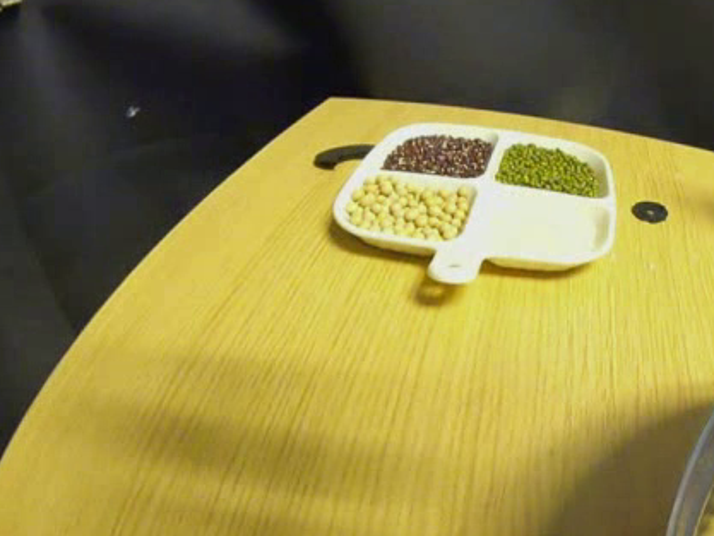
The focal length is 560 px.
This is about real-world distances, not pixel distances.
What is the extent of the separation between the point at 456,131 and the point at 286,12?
25.3 centimetres

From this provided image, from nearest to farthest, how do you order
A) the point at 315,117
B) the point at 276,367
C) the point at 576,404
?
1. the point at 576,404
2. the point at 276,367
3. the point at 315,117

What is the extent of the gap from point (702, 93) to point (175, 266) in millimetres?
522

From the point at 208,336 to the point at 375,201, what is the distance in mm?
125

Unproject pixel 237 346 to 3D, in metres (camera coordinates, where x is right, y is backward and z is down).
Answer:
(-0.055, -0.240, 0.036)

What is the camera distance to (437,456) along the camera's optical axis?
0.611ft

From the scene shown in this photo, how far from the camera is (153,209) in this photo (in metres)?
0.636

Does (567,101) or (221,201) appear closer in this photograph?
(221,201)

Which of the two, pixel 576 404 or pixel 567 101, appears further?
pixel 567 101

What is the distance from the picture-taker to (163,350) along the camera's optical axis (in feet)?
0.792

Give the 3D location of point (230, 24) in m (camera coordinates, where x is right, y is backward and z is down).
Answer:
(-0.159, -0.509, -0.277)

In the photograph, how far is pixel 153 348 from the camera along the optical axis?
0.795 feet

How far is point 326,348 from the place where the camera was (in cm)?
23.7

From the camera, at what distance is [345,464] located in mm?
186

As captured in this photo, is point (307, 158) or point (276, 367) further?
point (307, 158)

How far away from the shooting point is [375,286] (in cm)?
27.1

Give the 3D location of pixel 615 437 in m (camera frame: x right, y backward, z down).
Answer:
(0.098, -0.186, 0.075)

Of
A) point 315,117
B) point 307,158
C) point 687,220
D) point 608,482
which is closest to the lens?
point 608,482

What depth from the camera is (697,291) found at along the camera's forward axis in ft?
0.859

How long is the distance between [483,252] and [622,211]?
14.1cm

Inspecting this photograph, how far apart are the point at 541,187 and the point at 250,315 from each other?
0.196 meters

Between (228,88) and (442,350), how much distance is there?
1.476 feet

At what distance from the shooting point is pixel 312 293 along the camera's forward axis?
0.269 meters
